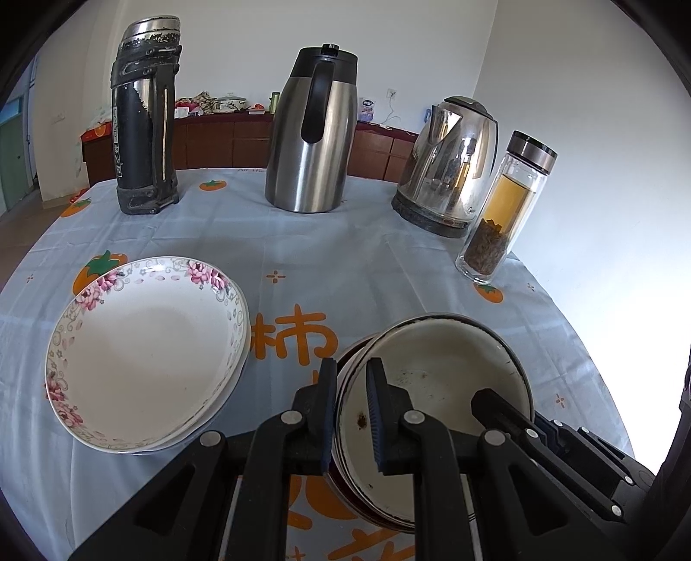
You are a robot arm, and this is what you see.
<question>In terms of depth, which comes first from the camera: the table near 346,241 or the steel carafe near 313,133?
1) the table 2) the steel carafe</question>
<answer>2</answer>
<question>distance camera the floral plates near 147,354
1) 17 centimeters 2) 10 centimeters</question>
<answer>1</answer>
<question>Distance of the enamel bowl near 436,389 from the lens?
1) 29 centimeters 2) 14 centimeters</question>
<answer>2</answer>
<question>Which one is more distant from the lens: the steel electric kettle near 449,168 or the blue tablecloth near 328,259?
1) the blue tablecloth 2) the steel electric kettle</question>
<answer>2</answer>
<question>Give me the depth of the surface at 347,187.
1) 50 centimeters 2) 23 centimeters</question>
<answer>1</answer>
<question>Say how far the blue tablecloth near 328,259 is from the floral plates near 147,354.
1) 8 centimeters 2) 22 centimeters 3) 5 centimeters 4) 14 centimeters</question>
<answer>2</answer>
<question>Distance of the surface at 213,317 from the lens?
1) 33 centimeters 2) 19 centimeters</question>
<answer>2</answer>
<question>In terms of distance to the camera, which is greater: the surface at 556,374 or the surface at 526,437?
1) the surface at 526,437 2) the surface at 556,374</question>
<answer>2</answer>
